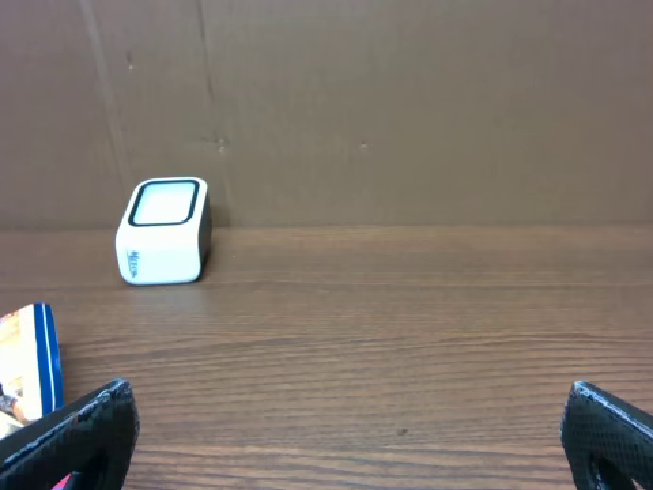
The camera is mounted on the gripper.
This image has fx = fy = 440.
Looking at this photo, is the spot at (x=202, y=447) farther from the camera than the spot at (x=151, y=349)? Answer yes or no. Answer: no
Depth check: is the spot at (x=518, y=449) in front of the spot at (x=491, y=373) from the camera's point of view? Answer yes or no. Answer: yes
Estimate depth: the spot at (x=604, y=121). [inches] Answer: 22.1 inches
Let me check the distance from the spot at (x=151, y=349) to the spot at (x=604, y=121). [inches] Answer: 23.8 inches
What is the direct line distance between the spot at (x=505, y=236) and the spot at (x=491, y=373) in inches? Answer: 11.1 inches
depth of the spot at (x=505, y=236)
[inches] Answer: 23.2 inches
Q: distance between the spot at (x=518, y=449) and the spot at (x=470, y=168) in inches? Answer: 15.7 inches
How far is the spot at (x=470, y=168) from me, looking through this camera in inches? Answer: 23.6 inches
